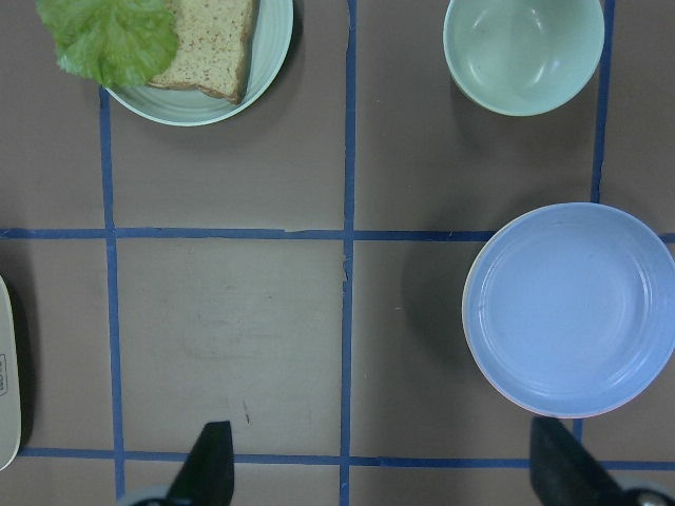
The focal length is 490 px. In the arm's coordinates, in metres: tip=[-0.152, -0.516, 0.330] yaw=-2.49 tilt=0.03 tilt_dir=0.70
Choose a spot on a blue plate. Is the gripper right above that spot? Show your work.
Blue plate: pixel (567, 305)
Going straight down, the gripper lands at: (362, 275)
Error right in the picture ~ 0.206 m
Error up in the picture ~ -0.030 m
Picture right, in the arm's axes = (cos(yaw), sin(yaw)) = (cos(-2.49), sin(-2.49)) = (-0.795, -0.606)
Picture up, in the arm's axes = (-sin(yaw), cos(yaw)) = (0.606, -0.795)
Move = error right * picture right + error up * picture up = 0.206 * (-0.795, -0.606) + (-0.030) * (0.606, -0.795) = (-0.182, -0.101) m
New position = tip + move = (-0.152, -0.516) + (-0.182, -0.101) = (-0.334, -0.617) m
Distance to move = sqrt((-0.182)**2 + (-0.101)**2) = 0.208 m
Lined up (within 0.02 m)? 0.208 >= 0.02, so no
